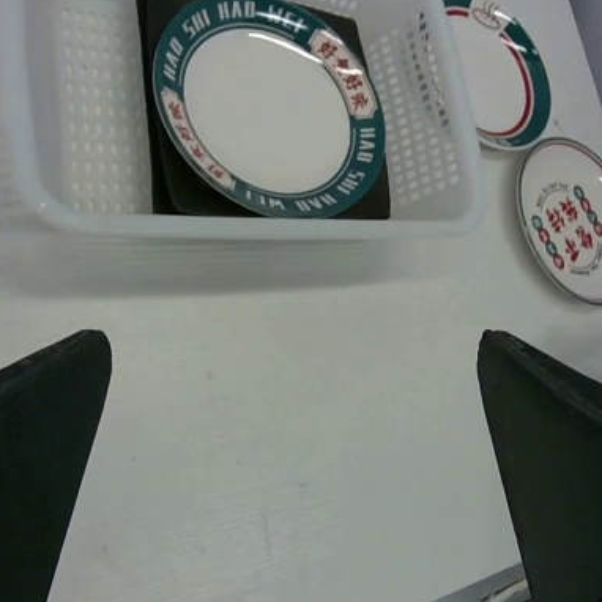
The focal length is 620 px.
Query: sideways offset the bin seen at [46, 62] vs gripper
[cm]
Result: left 18.5
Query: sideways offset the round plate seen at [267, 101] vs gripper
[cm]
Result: left 3.3
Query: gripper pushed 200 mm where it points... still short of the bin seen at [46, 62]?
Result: yep
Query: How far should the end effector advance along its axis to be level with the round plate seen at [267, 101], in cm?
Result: 33.2
